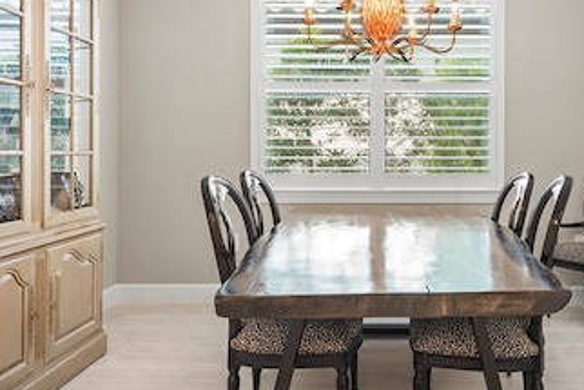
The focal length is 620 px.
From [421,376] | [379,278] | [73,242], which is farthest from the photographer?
[73,242]

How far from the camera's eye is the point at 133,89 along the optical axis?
4.66 metres

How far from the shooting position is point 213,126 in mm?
4605

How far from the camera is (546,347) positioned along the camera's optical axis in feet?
10.9

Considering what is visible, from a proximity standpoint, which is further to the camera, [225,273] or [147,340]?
[147,340]

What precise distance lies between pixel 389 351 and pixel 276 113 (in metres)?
1.97

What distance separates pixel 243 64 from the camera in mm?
4562

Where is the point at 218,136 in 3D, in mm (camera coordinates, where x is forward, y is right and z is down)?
(4607, -513, -424)

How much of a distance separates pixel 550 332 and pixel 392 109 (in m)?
1.89

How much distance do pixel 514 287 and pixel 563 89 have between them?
325 cm

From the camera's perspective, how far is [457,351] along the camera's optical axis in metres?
2.03

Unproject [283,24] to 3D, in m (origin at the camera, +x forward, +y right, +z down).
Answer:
(4.54, -0.05, -1.24)

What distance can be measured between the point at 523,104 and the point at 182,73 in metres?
2.48

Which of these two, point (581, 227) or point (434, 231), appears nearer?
point (434, 231)

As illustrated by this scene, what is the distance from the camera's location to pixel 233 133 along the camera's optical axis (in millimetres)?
4591

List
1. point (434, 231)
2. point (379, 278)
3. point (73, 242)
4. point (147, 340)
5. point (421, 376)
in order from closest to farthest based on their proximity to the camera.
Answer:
point (379, 278)
point (421, 376)
point (434, 231)
point (73, 242)
point (147, 340)

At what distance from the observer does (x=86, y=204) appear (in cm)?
342

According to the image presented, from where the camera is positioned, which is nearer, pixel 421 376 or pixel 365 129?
pixel 421 376

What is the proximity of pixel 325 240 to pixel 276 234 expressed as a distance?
0.29 meters

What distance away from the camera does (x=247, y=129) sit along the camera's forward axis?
4580 mm

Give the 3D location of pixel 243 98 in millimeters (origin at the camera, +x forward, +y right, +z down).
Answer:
(4571, -332, -698)

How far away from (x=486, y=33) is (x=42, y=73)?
2958 millimetres

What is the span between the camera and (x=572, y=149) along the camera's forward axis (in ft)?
14.1
